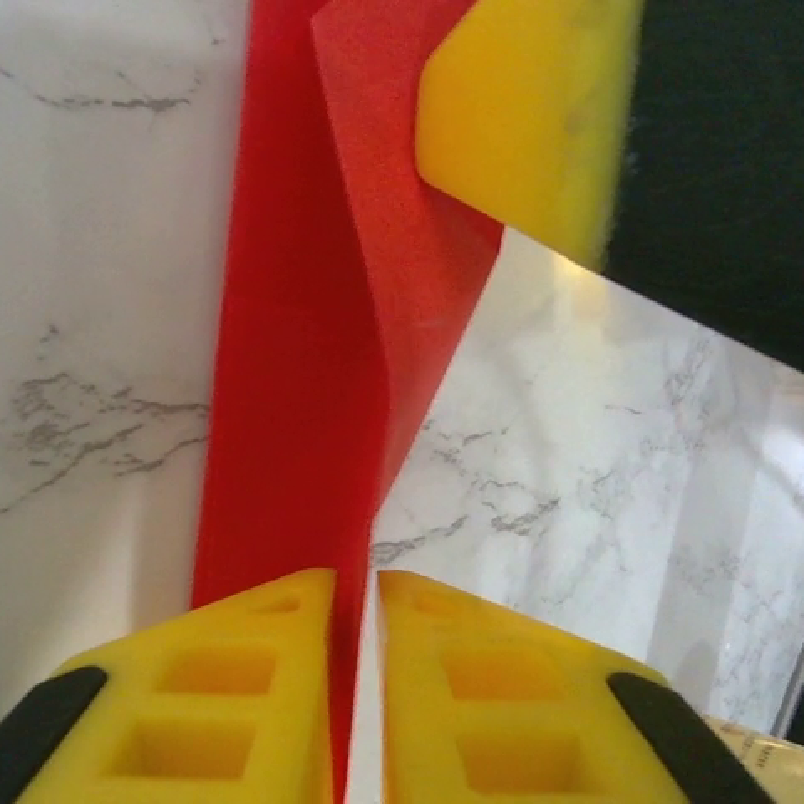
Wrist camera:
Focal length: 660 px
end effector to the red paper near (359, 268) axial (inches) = 0.7
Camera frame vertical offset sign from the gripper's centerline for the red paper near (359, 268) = up
